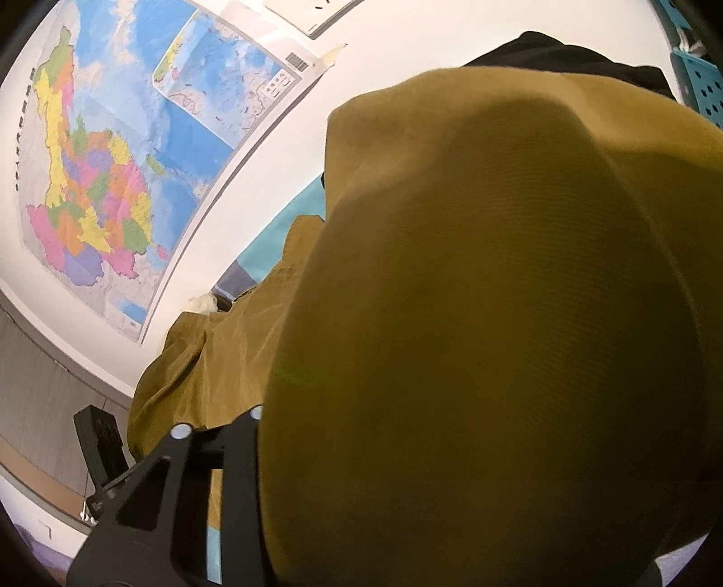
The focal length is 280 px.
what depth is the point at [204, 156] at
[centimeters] approx. 30.9 cm
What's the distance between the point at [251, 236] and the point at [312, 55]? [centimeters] approx. 27.9 cm
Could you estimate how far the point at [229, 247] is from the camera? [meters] approx. 0.422 m
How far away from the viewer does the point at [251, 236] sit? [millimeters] approx. 407 mm
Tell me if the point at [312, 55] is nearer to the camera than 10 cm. no
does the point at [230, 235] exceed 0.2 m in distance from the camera yes
